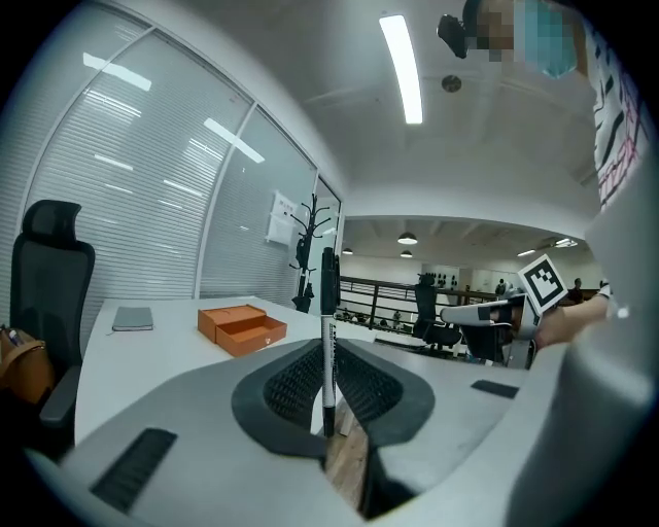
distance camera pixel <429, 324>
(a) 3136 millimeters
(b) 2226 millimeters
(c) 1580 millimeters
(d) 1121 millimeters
(c) 1580 millimeters
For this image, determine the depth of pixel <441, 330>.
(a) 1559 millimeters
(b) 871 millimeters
(a) 1559 millimeters
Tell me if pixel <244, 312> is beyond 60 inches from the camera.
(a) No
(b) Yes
(a) No
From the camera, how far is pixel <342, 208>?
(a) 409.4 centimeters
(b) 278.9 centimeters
(b) 278.9 centimeters
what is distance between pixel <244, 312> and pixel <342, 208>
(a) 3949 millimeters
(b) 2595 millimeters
(b) 2595 millimeters
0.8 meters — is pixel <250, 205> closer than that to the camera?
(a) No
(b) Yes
(a) No
